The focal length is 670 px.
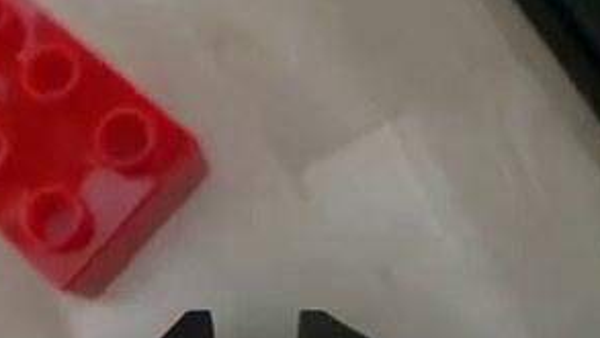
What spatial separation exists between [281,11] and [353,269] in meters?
0.051

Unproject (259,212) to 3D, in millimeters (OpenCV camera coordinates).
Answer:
(-8, 8, 121)

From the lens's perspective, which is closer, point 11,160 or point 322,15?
point 11,160

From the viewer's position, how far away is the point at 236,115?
0.412 ft

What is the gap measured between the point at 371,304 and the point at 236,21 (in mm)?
59

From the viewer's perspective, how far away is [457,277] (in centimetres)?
11.9

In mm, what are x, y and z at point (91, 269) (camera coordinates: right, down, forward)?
(-33, 16, 102)

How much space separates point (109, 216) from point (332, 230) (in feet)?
0.133

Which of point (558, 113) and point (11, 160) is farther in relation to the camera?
point (558, 113)

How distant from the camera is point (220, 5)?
131 millimetres

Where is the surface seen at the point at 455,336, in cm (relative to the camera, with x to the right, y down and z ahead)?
(2.6, 2.9, 11.7)

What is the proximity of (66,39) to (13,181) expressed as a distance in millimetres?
26

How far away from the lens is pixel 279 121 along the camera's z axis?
12.6 centimetres

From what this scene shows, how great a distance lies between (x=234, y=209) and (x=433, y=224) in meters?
0.035

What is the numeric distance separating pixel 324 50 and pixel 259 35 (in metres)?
0.013

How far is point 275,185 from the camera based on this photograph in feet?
0.401

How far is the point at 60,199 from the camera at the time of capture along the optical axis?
3.94 inches

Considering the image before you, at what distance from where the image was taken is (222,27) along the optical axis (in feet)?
0.427

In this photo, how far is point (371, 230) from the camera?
0.121 meters

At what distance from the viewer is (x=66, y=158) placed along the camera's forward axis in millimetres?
103
